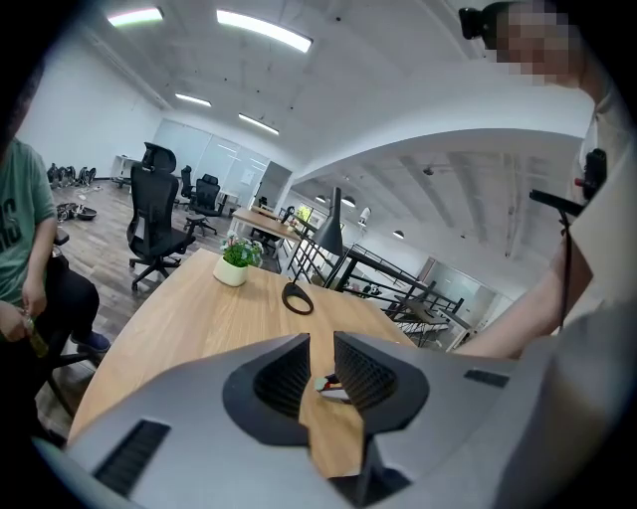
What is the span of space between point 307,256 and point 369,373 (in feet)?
6.922

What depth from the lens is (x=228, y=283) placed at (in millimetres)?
504

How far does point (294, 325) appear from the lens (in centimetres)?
50.1

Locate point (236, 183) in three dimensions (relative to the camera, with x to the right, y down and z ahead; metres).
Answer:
(-2.787, -2.427, 4.350)

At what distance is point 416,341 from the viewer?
8.183 feet

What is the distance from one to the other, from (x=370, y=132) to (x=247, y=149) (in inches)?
169.27

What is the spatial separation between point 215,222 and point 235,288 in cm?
378.7

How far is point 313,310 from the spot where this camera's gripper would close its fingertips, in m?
0.571

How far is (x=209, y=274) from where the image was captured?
49.7cm

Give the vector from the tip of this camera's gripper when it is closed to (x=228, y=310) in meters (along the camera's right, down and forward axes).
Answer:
(-0.288, 0.115, 0.293)

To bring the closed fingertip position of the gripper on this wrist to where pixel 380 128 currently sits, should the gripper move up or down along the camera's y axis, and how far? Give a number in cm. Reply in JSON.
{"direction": "up", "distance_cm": 171.3}

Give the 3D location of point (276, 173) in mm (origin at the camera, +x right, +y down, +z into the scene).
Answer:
(-1561, -2955, 4857)

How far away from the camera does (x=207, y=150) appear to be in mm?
3468

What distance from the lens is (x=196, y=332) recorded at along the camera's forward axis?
27.8cm

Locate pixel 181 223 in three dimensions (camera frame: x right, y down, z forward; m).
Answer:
(-2.646, -0.627, 2.238)

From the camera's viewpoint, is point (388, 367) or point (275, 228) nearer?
point (388, 367)

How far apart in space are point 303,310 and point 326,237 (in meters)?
0.324

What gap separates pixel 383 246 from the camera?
6161mm

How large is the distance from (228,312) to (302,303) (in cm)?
33.0

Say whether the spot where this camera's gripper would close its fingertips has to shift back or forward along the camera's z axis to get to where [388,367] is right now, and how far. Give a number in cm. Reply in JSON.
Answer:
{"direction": "back", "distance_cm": 5.3}

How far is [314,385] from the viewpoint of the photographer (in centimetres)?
30.7

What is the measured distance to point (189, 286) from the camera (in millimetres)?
387

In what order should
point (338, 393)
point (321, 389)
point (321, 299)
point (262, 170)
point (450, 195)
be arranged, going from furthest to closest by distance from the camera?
1. point (262, 170)
2. point (450, 195)
3. point (321, 299)
4. point (321, 389)
5. point (338, 393)

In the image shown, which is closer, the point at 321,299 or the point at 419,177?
the point at 321,299

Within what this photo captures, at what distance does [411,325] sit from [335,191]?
3147 mm

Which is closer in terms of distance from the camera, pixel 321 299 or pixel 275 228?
pixel 321 299

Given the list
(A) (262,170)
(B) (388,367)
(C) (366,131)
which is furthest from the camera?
(A) (262,170)
